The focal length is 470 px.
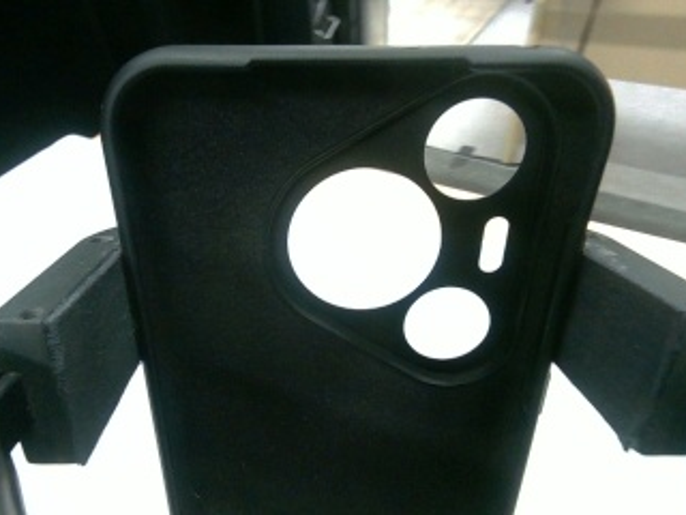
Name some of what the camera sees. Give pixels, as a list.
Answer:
- phone case [356,310]

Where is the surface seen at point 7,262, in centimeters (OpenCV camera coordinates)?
(-33.0, 0.5, 43.1)

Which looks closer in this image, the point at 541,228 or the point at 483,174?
the point at 541,228

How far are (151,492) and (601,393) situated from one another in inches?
10.96

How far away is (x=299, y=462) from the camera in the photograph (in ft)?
0.32

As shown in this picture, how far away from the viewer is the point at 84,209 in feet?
1.58

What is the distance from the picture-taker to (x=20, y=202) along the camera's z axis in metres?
0.50

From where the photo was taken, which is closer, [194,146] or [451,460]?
[194,146]

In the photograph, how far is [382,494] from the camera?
10.2 centimetres

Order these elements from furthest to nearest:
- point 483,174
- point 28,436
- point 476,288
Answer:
1. point 483,174
2. point 476,288
3. point 28,436

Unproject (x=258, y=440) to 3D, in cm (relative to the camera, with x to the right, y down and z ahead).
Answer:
(-1.8, 3.8, 9.6)

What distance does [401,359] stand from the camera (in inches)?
3.62

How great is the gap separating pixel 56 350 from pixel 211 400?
35 millimetres

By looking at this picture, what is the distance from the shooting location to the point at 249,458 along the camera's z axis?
9.8 centimetres

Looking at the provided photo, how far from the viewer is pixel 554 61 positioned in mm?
75

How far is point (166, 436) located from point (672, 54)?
5.016 ft

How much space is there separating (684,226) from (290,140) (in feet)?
5.36

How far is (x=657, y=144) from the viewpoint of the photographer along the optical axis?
167.8 centimetres
